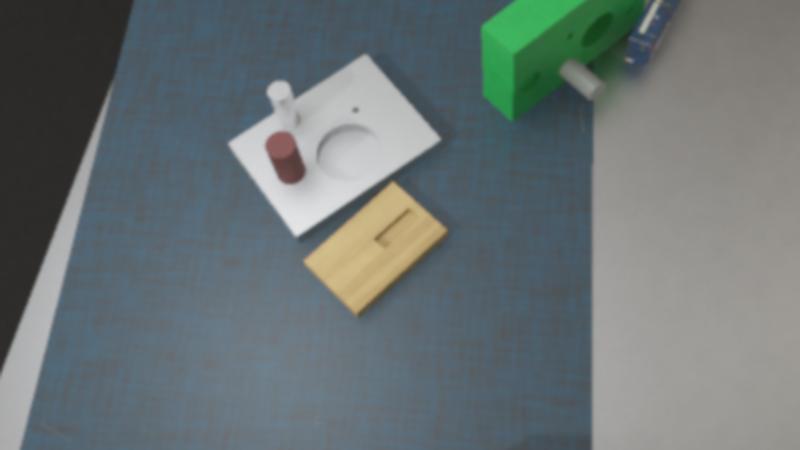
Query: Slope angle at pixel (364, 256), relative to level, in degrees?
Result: 0°
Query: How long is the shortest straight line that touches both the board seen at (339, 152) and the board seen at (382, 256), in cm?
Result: 0.5 centimeters
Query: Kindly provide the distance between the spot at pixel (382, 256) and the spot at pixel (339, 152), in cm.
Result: 9.0 centimeters
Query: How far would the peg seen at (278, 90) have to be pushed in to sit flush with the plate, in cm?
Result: 4.0 centimeters
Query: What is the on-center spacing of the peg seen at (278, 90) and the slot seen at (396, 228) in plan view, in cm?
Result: 11.5 centimeters
